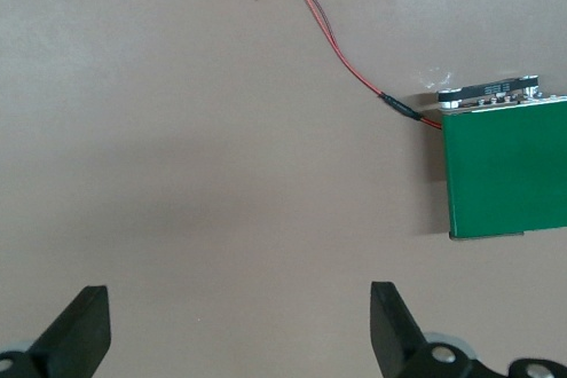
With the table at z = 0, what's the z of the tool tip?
0.423 metres.
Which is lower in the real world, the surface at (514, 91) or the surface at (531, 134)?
The surface at (514, 91).
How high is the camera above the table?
0.574 metres.
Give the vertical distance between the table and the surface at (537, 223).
0.074 metres.
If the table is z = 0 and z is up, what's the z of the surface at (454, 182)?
0.065 metres.
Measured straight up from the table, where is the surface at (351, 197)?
0.000 metres.
